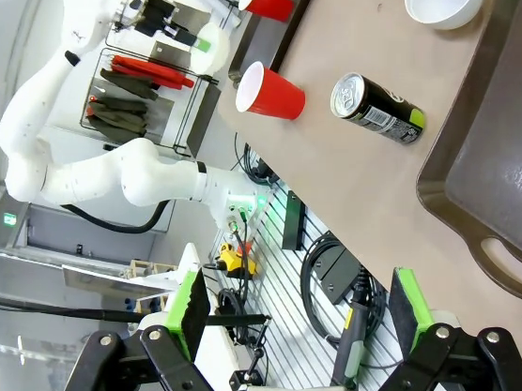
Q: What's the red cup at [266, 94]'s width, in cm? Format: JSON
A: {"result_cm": 7.5}
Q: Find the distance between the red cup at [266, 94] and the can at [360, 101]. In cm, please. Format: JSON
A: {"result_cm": 26.5}
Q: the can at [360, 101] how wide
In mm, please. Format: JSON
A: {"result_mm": 48}
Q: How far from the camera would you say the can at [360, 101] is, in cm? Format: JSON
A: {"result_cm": 33.7}
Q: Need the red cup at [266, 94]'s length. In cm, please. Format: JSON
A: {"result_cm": 12.2}
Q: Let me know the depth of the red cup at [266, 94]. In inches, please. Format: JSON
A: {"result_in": 22.3}
